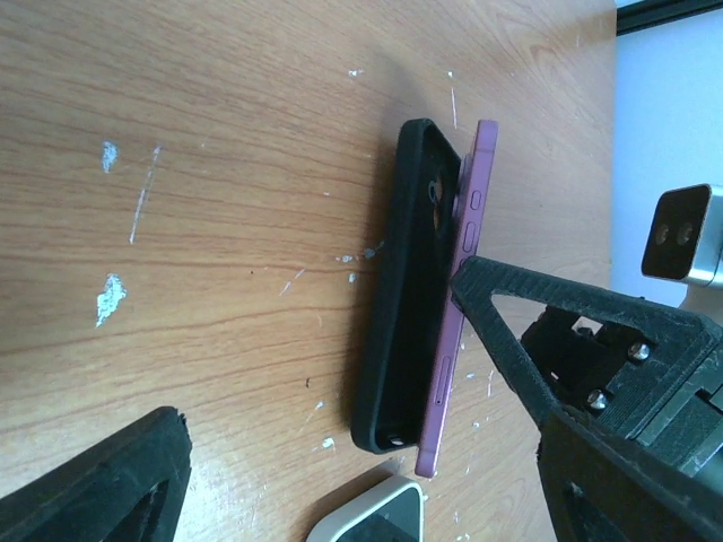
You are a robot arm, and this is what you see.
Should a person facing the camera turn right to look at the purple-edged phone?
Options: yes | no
no
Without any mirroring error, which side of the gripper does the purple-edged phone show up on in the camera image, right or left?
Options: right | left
right
